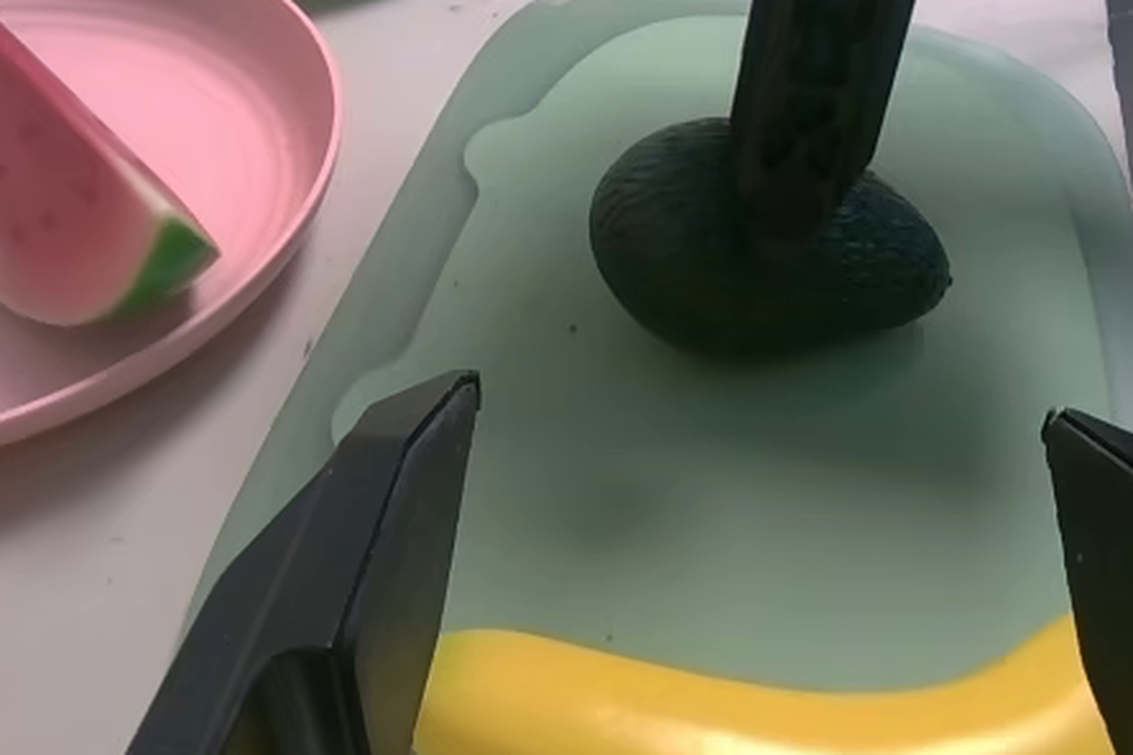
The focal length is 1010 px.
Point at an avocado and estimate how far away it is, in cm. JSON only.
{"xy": [674, 256], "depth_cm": 23.1}
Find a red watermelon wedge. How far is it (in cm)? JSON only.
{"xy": [47, 205], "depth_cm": 21.7}
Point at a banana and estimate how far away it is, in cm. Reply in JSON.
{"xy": [562, 738], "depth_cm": 16.5}
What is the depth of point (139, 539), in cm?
22.1
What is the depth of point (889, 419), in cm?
25.7
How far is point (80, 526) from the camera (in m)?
0.22
